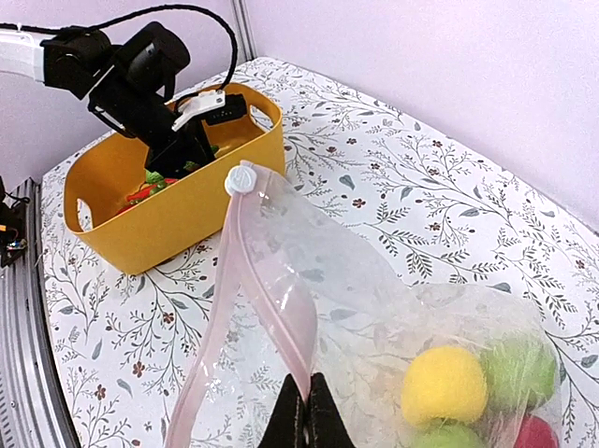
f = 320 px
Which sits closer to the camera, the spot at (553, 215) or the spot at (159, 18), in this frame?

the spot at (553, 215)

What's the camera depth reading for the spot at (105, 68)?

11.0 inches

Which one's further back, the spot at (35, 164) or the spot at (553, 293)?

the spot at (35, 164)

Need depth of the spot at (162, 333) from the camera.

13.2 inches

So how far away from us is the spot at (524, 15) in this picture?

11.1 inches

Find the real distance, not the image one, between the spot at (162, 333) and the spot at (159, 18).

29.5 inches

